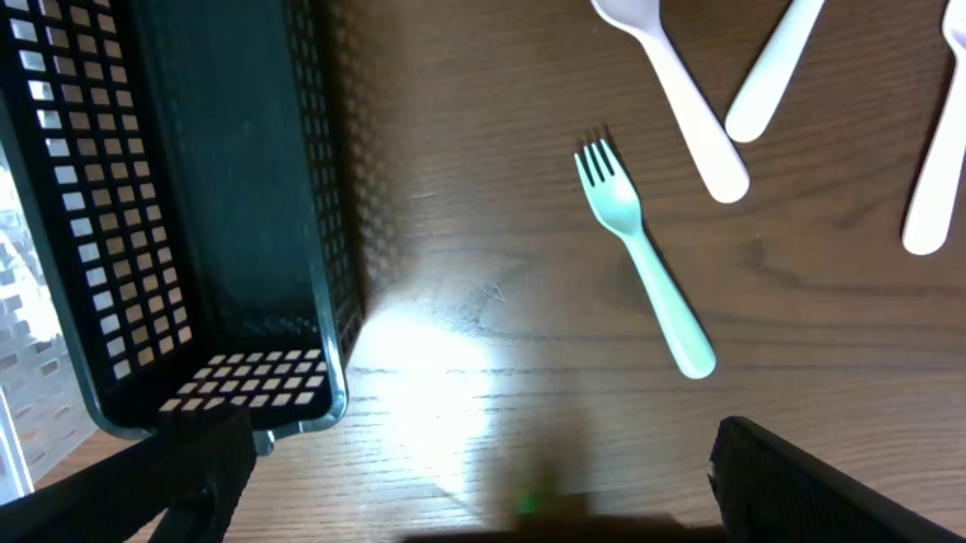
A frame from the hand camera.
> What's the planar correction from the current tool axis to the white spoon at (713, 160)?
12.7cm to the right and 1.4cm up
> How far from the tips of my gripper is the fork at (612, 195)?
21.1cm
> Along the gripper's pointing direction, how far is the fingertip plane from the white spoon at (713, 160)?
19.7cm
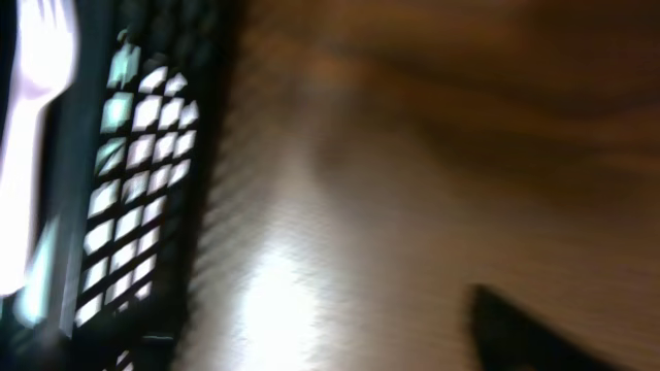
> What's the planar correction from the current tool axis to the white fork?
13.2cm to the left and 6.8cm up
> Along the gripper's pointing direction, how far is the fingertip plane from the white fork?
9.6cm
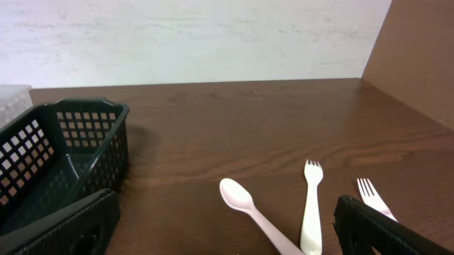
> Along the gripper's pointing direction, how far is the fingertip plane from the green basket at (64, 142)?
21.9cm
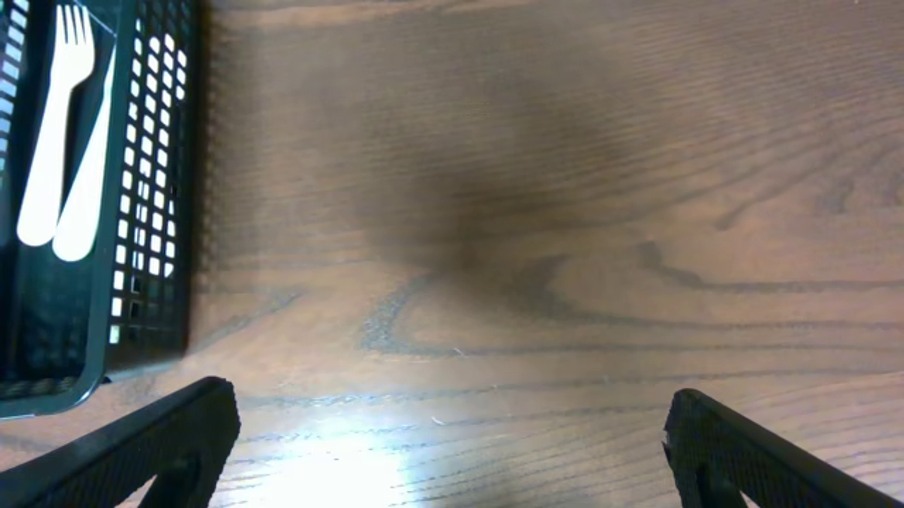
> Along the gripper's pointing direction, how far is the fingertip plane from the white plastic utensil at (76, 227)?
18.6cm
